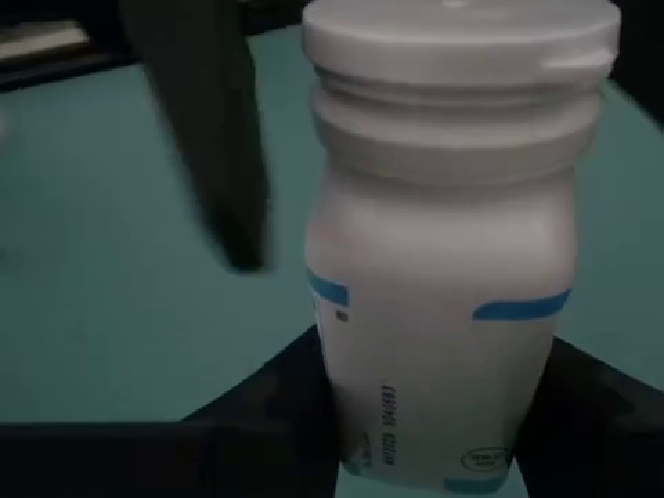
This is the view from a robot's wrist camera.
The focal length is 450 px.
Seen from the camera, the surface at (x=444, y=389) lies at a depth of 66mm.
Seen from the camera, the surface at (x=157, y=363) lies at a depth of 267mm.
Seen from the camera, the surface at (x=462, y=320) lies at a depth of 59mm.
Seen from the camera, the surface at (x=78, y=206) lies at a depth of 390mm.
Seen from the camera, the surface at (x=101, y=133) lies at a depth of 462mm.
